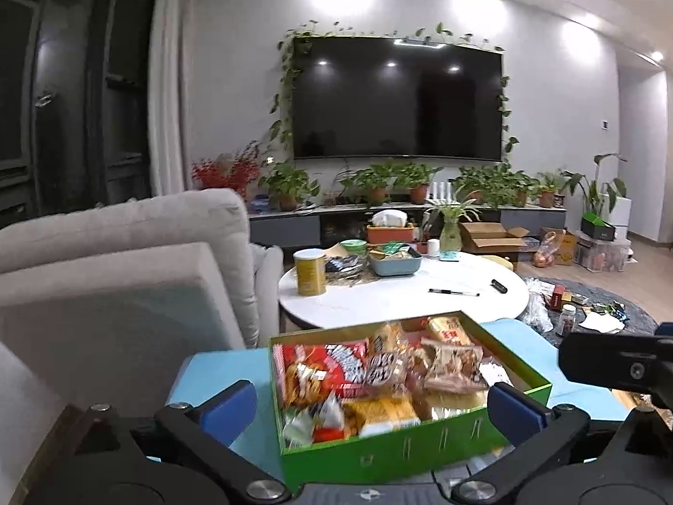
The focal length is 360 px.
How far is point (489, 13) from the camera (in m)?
2.084
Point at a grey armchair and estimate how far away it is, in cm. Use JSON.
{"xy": [119, 276], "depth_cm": 42.9}
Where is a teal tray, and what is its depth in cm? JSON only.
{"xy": [394, 263], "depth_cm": 110.3}
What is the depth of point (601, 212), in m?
2.549
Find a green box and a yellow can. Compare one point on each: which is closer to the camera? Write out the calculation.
Green box: pixel (394, 452), depth ≈ 29.8 cm
Yellow can: pixel (309, 271), depth ≈ 96.8 cm
Depths: 29.8 < 96.8
Closer: green box
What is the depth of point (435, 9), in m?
2.040
